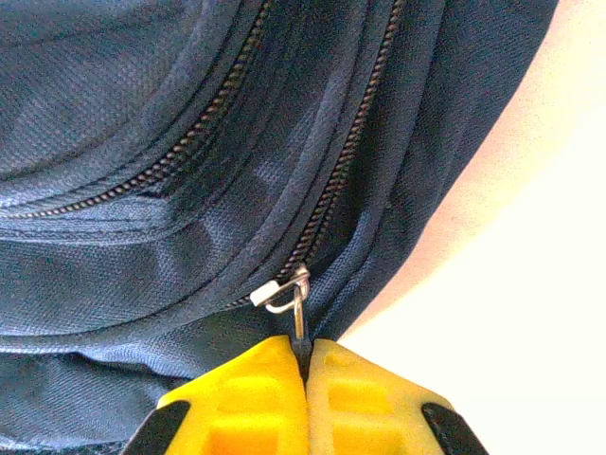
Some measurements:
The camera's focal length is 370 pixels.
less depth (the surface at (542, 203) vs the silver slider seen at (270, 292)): The silver slider seen at (270, 292)
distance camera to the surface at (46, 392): 0.126 metres
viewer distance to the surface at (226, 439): 0.060 metres
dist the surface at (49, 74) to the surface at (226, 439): 0.082 metres
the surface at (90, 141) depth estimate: 0.079 metres
